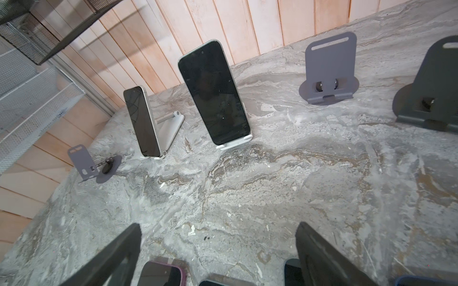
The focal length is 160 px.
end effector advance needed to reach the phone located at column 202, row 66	0.195 metres.
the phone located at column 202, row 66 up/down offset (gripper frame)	Up: 0.072 metres.
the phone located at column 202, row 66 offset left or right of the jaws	Left: 0.019 metres.
